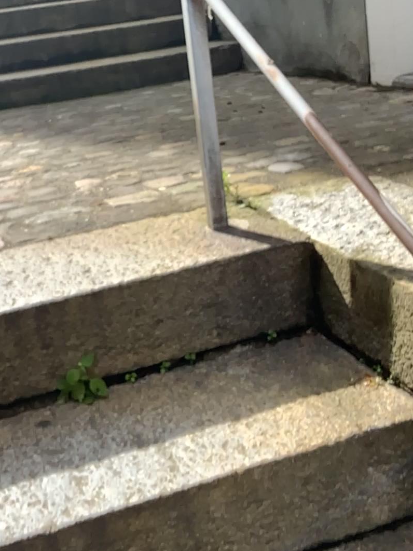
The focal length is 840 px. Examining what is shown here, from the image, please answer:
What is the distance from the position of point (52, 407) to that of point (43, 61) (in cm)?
307

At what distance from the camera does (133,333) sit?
4.62 feet

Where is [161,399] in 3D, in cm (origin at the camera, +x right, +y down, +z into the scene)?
(-7, 20, 136)

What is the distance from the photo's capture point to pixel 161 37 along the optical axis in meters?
4.33

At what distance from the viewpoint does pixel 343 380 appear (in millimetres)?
1351

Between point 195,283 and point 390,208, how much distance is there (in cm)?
37

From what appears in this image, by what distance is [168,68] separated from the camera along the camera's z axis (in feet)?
13.4

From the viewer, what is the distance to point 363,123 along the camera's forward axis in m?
2.34

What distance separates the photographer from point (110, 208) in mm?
1780

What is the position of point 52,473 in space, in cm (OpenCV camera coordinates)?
(-22, 28, 119)

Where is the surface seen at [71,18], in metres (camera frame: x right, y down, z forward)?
(-0.74, -1.42, 4.46)

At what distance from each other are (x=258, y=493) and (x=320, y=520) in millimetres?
123

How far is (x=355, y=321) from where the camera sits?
141 cm

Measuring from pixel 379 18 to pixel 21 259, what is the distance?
2.06 m

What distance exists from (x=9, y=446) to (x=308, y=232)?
631 millimetres

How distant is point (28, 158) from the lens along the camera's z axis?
97.5 inches

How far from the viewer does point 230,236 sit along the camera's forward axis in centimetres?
150
